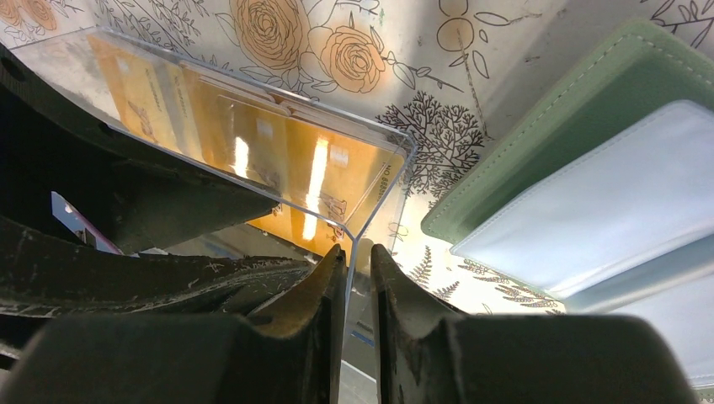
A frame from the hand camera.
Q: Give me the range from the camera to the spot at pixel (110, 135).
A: 133 mm
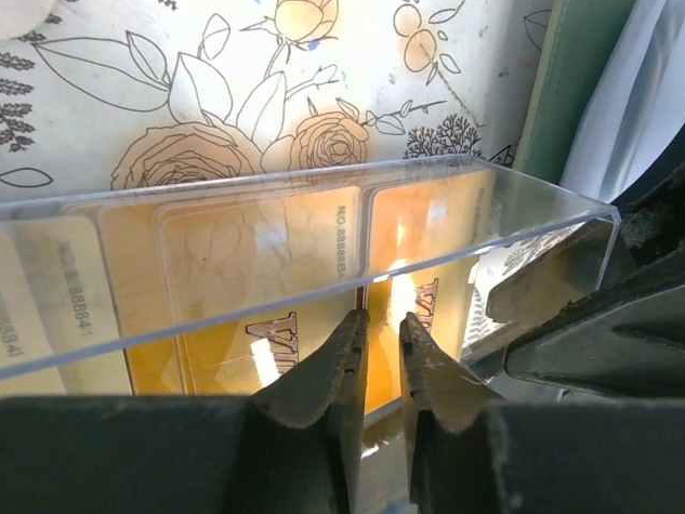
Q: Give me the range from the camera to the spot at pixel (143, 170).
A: 120 mm
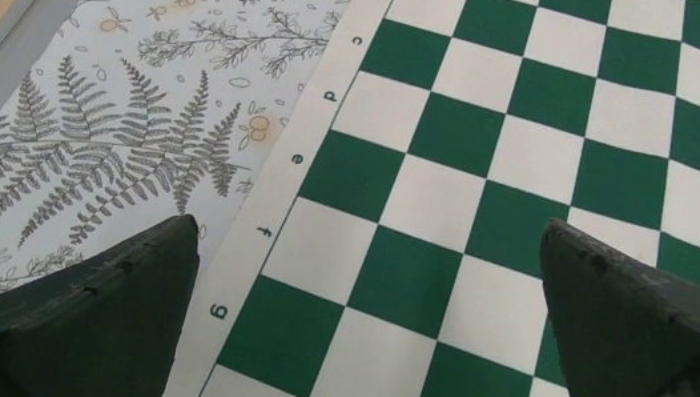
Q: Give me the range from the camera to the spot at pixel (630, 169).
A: 247 mm
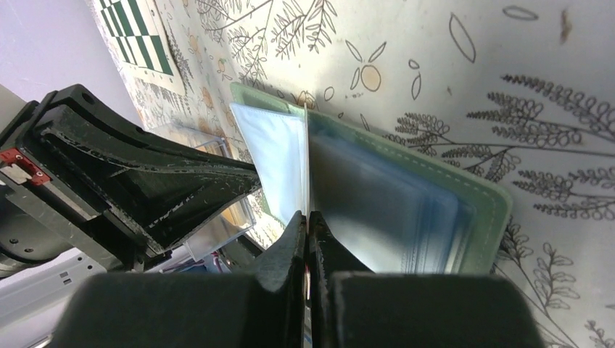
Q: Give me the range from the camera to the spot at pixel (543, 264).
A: 88 mm
